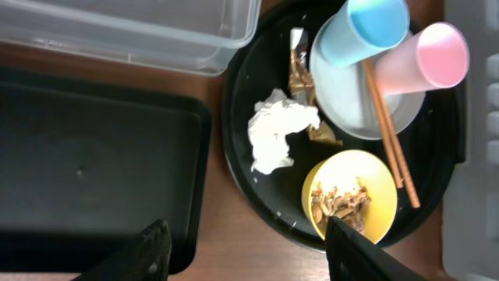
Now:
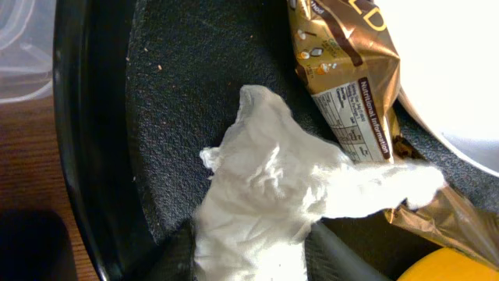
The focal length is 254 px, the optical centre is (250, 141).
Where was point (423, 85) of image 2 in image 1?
[327, 102]
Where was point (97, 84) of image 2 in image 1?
[232, 75]
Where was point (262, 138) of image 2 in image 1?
[278, 100]
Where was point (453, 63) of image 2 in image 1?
[336, 98]
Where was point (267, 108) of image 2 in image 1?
[280, 93]
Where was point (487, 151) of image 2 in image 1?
[345, 127]
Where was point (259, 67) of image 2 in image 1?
[276, 84]
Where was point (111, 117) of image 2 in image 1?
[231, 86]
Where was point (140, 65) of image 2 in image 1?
[241, 74]
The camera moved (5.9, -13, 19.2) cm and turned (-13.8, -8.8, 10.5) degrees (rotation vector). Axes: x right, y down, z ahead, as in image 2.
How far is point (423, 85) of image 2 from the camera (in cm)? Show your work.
Same point in image 1: (327, 102)
Lens distortion: small
Corrected for the turn = (327, 102) rotated by (13.8, 8.8, -10.5) degrees = (364, 11)
Shift in y = 11 - 85 = -74 px
Pixels from centre = 11 - 141 = -130 px
Depth = (focal length * move down - pixels from centre * move ahead) / shift = (254 * (-13) - (-130) * 19.2) / (-74) = (-3302 - (-2496)) / (-74) = -806 / (-74) = 10.9 cm
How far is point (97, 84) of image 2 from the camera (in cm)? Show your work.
Same point in image 1: (232, 75)
Lens distortion: small
Corrected for the turn = (232, 75) rotated by (13.8, 8.8, -10.5) degrees = (252, 6)
Shift in x = 252 - 97 = 155 px
Pixels from centre = 252 - 250 = 2 px
Depth = (focal length * move right - pixels from centre * move ahead) / shift = (254 * 5.9 - 2 * 19.2) / 155 = (1498.6 - 38.4) / 155 = 1460.2 / 155 = 9.4 cm
